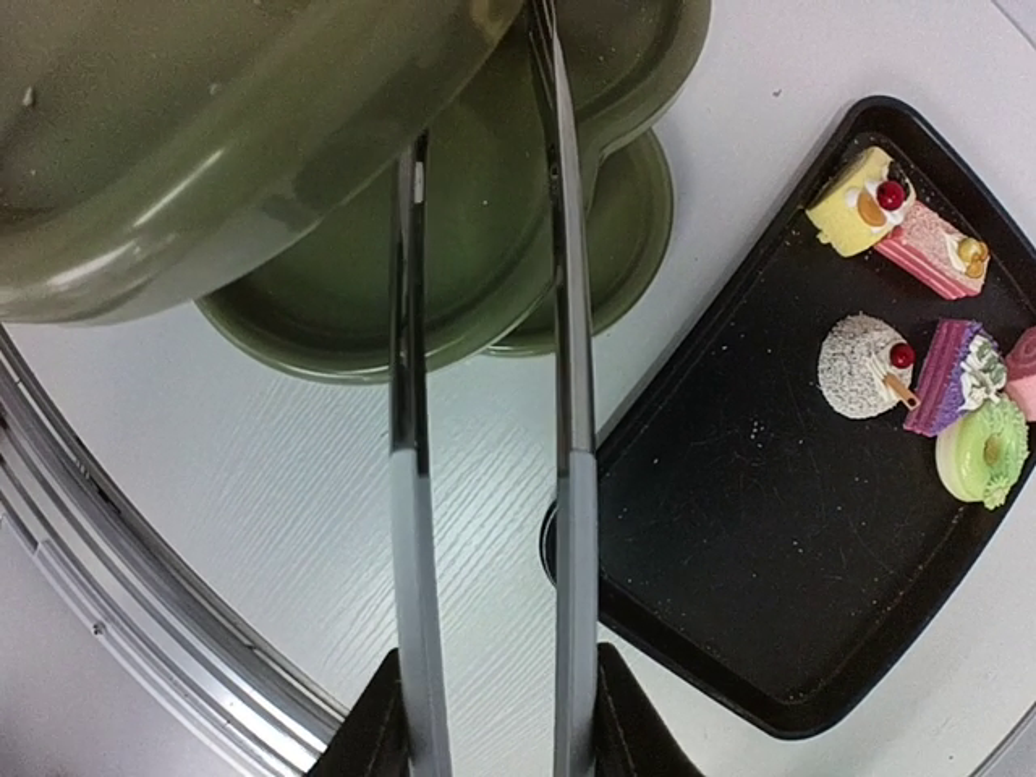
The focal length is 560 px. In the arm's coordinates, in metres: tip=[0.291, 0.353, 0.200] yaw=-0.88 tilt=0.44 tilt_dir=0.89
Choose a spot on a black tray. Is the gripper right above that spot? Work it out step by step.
Black tray: pixel (785, 541)
Going straight down, the gripper lands at: (539, 475)
Offset right in the picture ≈ 0.142 m
Offset up in the picture ≈ -0.043 m
Picture right, in the arm's axes = (cos(yaw), sin(yaw)) = (cos(-0.88), sin(-0.88)) = (0.637, -0.771)
Picture up, in the arm's axes = (-sin(yaw), cos(yaw)) = (0.771, 0.637)
Move = offset right × picture right + offset up × picture up = 0.142 × (0.637, -0.771) + (-0.043) × (0.771, 0.637) = (0.057, -0.137) m
Goal = tip + move = (0.291, 0.353) + (0.057, -0.137) = (0.348, 0.216) m
Distance to move = √(0.057² + (-0.137)²) = 0.148 m
Lined up (within 0.02 m)? 0.148 ≥ 0.02, so no
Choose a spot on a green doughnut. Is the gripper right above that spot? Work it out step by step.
Green doughnut: pixel (980, 454)
Going straight down, the gripper lands at: (539, 475)
Offset right in the picture ≈ 0.261 m
Offset up in the picture ≈ 0.005 m
Picture right, in the arm's axes = (cos(yaw), sin(yaw)) = (cos(-0.88), sin(-0.88)) = (0.637, -0.771)
Picture up, in the arm's axes = (-sin(yaw), cos(yaw)) = (0.771, 0.637)
Move = offset right × picture right + offset up × picture up = 0.261 × (0.637, -0.771) + 0.005 × (0.771, 0.637) = (0.170, -0.198) m
Goal = tip + move = (0.291, 0.353) + (0.170, -0.198) = (0.461, 0.155) m
Distance to move = √(0.170² + (-0.198)²) = 0.261 m
Lined up (within 0.02 m)? 0.261 ≥ 0.02, so no
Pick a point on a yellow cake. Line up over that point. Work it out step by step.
Yellow cake: pixel (861, 206)
Going straight down, the gripper lands at: (539, 475)
Offset right in the picture ≈ 0.164 m
Offset up in the picture ≈ 0.134 m
Picture right, in the arm's axes = (cos(yaw), sin(yaw)) = (cos(-0.88), sin(-0.88)) = (0.637, -0.771)
Picture up, in the arm's axes = (-sin(yaw), cos(yaw)) = (0.771, 0.637)
Move = offset right × picture right + offset up × picture up = 0.164 × (0.637, -0.771) + 0.134 × (0.771, 0.637) = (0.208, -0.041) m
Goal = tip + move = (0.291, 0.353) + (0.208, -0.041) = (0.499, 0.312) m
Distance to move = √(0.208² + (-0.041)²) = 0.212 m
Lined up to begin with (within 0.02 m)? 0.212 ≥ 0.02, so no
